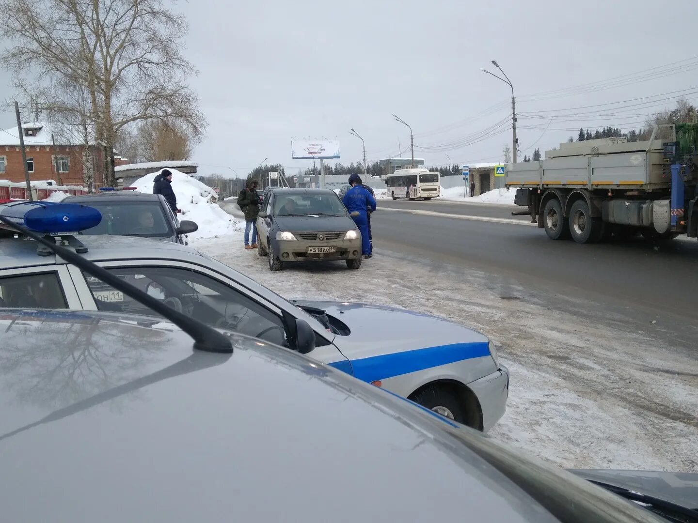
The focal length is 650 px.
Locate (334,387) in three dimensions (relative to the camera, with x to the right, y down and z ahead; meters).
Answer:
(-0.03, 0.29, 1.52)

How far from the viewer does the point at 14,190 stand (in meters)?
29.4

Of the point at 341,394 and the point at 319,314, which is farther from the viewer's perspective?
the point at 319,314

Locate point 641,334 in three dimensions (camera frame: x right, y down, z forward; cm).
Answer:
(325, 82, 714)

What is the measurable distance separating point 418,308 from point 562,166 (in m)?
9.47

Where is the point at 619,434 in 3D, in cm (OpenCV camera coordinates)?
(182, 117, 434)

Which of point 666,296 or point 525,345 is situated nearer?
point 525,345

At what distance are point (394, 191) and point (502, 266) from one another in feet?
163

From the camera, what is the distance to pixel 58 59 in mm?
33614

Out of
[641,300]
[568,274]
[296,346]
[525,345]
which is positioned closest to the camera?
[296,346]

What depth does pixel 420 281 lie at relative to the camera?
436 inches

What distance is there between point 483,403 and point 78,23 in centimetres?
3521

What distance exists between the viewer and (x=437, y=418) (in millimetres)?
1771

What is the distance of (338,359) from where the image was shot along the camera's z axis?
11.1 ft

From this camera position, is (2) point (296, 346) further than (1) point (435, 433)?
Yes

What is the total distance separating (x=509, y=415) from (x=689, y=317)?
4424mm

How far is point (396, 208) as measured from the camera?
3852cm

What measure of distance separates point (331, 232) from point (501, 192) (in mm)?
38228

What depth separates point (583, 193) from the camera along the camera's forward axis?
51.6 ft

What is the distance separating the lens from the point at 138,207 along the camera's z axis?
26.6 feet

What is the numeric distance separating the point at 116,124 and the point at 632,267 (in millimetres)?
29551

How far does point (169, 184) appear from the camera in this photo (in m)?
16.2

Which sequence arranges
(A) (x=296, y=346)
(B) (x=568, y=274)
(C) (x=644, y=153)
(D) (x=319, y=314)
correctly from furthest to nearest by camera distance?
1. (C) (x=644, y=153)
2. (B) (x=568, y=274)
3. (D) (x=319, y=314)
4. (A) (x=296, y=346)
